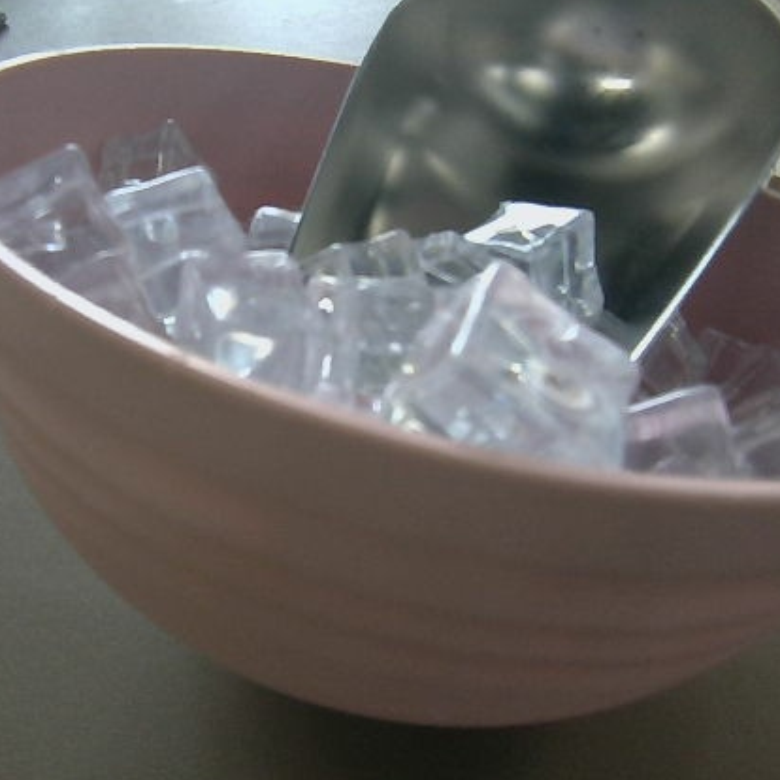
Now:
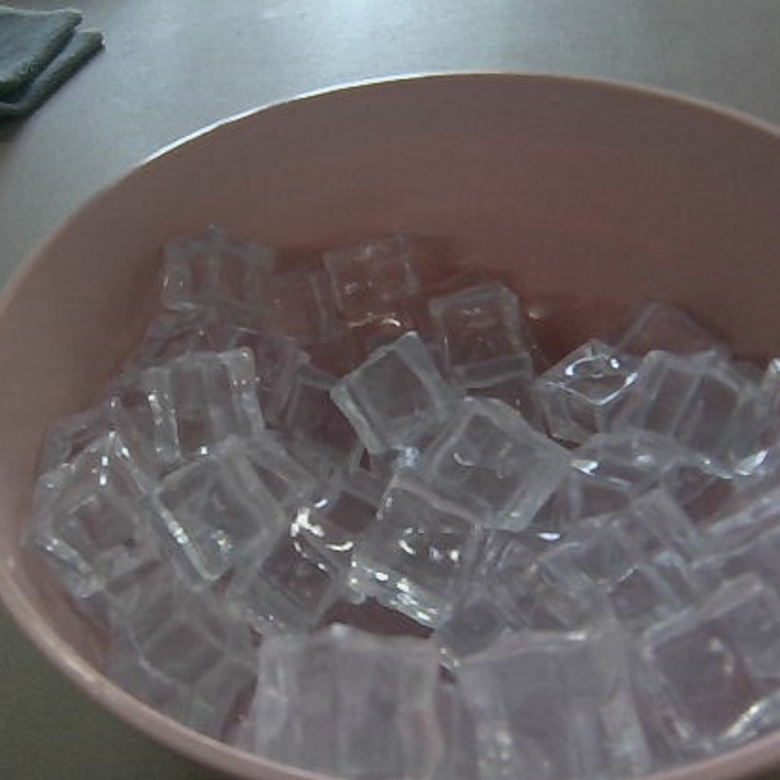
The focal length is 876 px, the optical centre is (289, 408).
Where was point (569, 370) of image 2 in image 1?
moved
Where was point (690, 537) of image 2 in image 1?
moved
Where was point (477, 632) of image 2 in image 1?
hidden
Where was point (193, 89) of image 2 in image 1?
hidden
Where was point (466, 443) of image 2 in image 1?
moved
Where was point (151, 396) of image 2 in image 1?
moved
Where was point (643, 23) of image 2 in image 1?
hidden
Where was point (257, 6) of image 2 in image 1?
out of view
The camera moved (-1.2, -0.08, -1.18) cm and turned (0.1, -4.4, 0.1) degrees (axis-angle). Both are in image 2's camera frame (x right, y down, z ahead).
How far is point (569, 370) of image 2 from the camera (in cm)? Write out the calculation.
Same point in image 1: it moved, so can't triangulate
Depth ~ 22.6 cm
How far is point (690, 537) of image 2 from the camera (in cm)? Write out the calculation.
Same point in image 1: it moved, so can't triangulate
Depth ~ 17.4 cm
